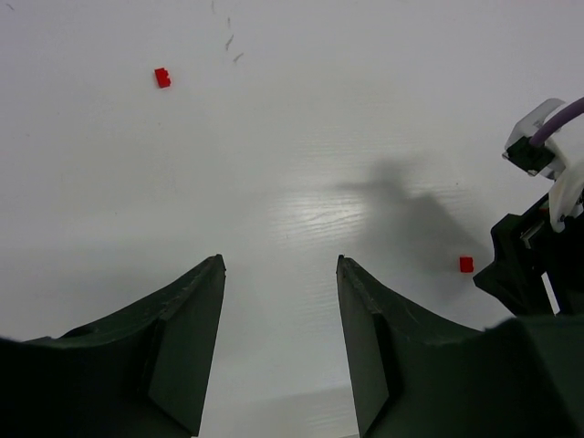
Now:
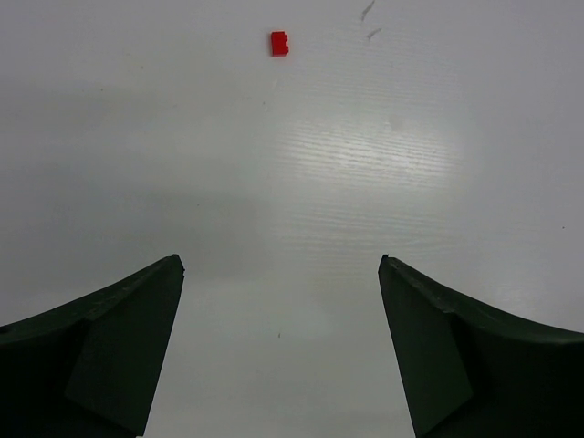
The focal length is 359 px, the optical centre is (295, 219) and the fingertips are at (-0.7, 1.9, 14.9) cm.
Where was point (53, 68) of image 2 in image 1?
out of view
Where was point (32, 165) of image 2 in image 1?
out of view
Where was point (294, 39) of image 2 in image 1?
[174, 72]
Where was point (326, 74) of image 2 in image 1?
[206, 94]
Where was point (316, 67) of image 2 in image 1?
[196, 89]
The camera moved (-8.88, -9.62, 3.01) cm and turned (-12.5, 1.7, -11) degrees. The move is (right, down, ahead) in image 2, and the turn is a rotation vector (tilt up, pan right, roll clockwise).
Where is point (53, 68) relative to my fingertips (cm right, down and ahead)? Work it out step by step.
Match in image 1: out of view, so can't triangulate
Depth ≈ 24.4 cm
Right of the camera ≈ -16.7 cm
Down from the camera ≈ -10.4 cm
Offset = (right, down, depth) − fingertips = (-16.7, -10.4, 24.4) − (-0.7, 1.9, 14.9) = (-16.0, -12.3, 9.5) cm
Between the fingers? no
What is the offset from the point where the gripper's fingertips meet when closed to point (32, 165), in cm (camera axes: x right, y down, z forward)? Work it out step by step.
Match in image 1: out of view, so can't triangulate
Depth ≈ 25.3 cm
Right of the camera ≈ -18.8 cm
Down from the camera ≈ -3.9 cm
Offset = (right, down, depth) − fingertips = (-18.8, -3.9, 25.3) − (-0.7, 1.9, 14.9) = (-18.1, -5.8, 10.4) cm
Between the fingers? no
